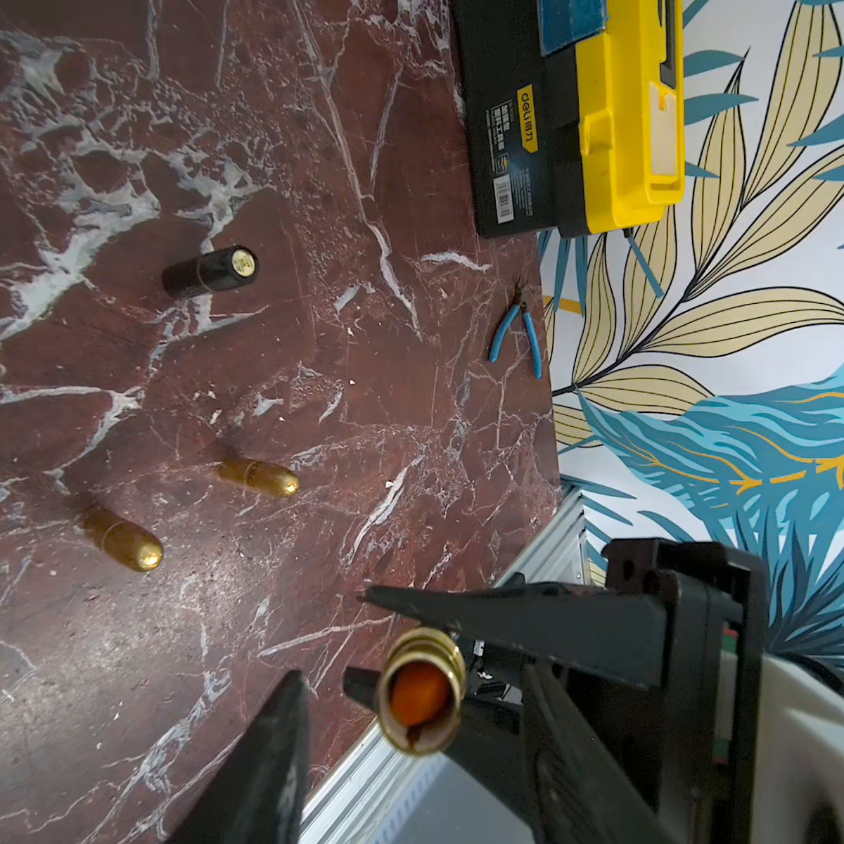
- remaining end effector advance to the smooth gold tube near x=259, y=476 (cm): 18.3
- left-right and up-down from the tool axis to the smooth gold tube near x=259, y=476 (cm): 9.6 to the left / 7.2 down
